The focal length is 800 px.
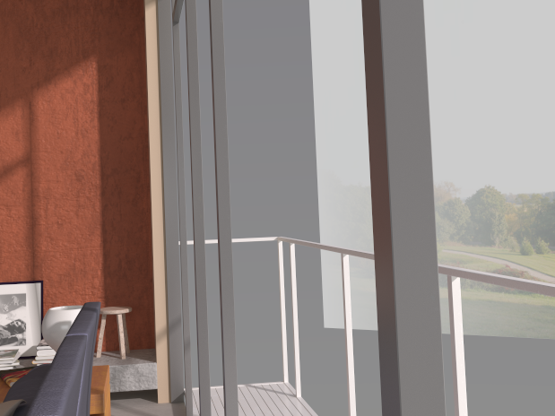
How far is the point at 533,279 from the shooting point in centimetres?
2076

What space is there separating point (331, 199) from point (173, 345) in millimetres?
18265

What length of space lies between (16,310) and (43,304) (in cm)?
20

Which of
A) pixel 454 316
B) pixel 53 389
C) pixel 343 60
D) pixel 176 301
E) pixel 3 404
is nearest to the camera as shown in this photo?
pixel 53 389

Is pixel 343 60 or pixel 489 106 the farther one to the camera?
pixel 343 60

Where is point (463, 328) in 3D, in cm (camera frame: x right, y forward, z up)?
(497, 2169, -320)

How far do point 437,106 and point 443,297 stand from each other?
5205 mm

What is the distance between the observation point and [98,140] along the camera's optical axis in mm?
5951

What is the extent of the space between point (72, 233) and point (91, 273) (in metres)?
0.34

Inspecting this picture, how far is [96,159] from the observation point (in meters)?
5.95

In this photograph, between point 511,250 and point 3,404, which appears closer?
point 3,404

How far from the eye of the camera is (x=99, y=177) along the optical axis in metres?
5.95

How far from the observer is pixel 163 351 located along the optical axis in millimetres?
5457

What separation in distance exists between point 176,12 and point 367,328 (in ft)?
64.3

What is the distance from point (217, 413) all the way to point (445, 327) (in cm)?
1790

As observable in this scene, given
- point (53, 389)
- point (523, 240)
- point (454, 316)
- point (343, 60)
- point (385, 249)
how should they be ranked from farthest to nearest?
point (343, 60) > point (523, 240) > point (454, 316) > point (53, 389) > point (385, 249)

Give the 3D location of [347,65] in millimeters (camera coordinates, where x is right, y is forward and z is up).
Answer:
(2048, 23165, 4164)

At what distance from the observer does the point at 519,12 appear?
815 inches

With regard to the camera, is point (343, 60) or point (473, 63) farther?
point (343, 60)

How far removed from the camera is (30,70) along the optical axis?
5866mm

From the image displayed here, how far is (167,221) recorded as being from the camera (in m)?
5.44

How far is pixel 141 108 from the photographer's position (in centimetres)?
601

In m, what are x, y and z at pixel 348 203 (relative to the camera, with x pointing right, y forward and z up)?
(2.05, 23.25, 0.13)
